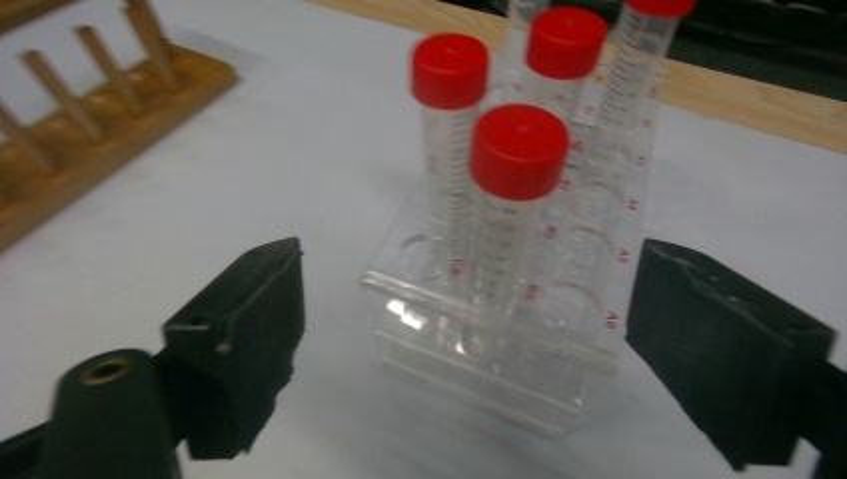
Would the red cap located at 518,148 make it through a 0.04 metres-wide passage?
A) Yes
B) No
A
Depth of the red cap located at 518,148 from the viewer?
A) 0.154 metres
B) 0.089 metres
B
